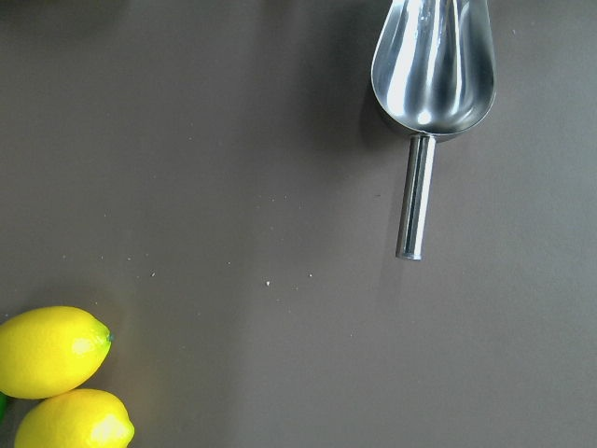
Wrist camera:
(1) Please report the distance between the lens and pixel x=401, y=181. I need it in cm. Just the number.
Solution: 37.2
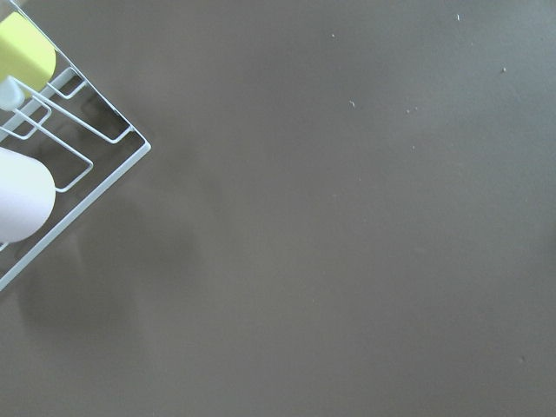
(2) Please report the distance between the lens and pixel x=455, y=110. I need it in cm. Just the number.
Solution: 43.9
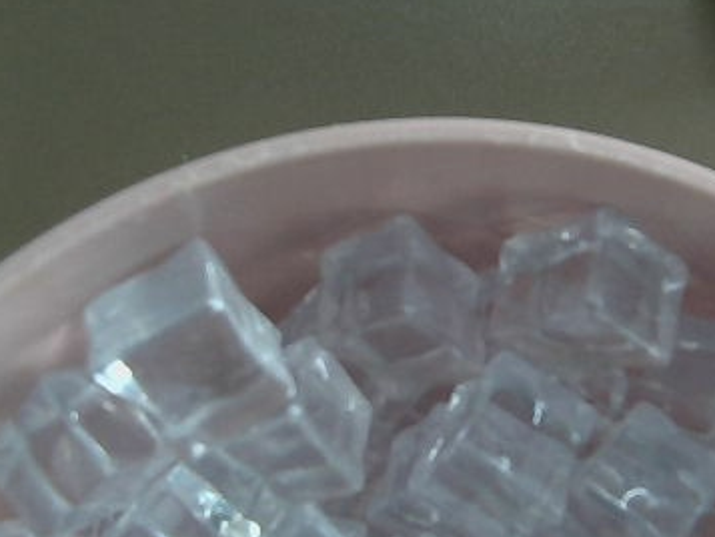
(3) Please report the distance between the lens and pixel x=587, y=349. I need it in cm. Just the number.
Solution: 15.2
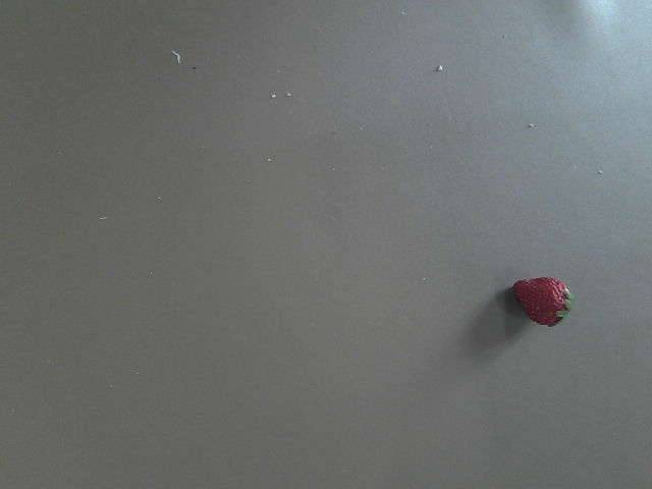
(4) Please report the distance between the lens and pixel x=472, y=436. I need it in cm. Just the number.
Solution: 30.8
